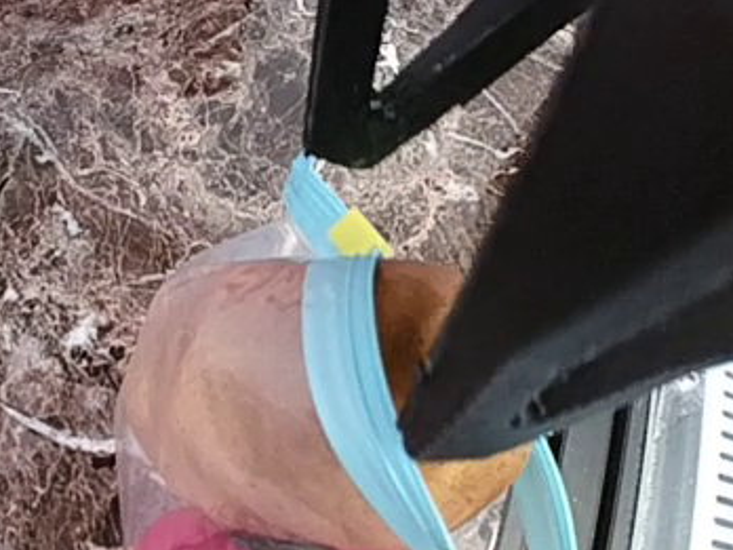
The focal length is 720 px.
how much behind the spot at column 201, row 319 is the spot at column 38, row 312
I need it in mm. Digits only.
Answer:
110
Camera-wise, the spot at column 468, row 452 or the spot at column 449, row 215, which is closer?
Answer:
spot at column 468, row 452
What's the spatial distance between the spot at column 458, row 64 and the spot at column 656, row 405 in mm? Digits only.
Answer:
231
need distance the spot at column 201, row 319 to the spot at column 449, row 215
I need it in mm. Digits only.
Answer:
200
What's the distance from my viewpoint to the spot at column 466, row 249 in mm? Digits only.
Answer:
314
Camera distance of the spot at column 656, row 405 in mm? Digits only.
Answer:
301
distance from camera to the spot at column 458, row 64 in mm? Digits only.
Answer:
123
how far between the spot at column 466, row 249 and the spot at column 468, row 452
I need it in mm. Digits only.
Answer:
225
